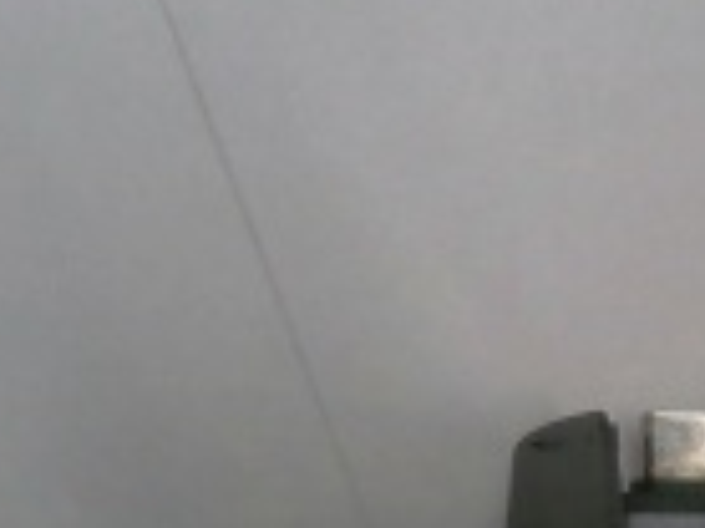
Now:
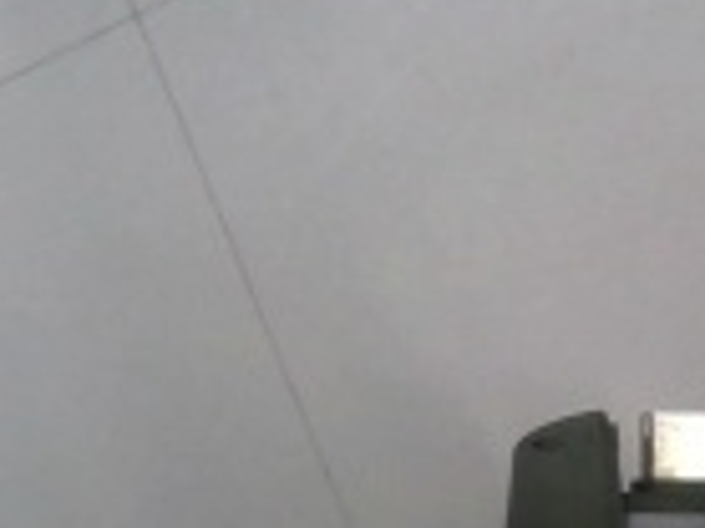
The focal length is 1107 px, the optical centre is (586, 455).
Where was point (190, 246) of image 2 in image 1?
[119, 41]
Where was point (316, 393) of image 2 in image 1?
[289, 249]
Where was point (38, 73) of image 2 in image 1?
out of view
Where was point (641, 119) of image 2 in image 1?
out of view
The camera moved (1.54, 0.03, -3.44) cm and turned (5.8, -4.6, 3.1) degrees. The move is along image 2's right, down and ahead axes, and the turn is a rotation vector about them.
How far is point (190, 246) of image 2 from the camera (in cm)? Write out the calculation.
In image 1: (119, 41)
Lens distortion: small
Without the rotation = (119, 41) rotated by (-5.8, 4.6, -3.1) degrees = (215, 196)
Shift in y = 196 − 246 = -50 px
Pixels from centre = 196 − 455 = -259 px
Depth = (focal length × move down − pixels from centre × move ahead) / shift = (1107 × 0.03 − (-259) × (-3.44)) / (-50) = (33.21 − 890.96) / (-50) = -857.75 / (-50) = 17.2 cm
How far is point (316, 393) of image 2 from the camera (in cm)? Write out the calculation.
In image 1: (289, 249)
Lens distortion: small
Without the rotation = (289, 249) rotated by (-5.8, 4.6, -3.1) degrees = (378, 379)
Shift in x = 378 − 316 = 62 px
Pixels from centre = 378 − 586 = -208 px
Depth = (focal length × move right − pixels from centre × move ahead) / shift = (1107 × 1.54 − (-208) × (-3.44)) / 62 = (1704.78 − 715.52) / 62 = 989.26 / 62 = 16.0 cm
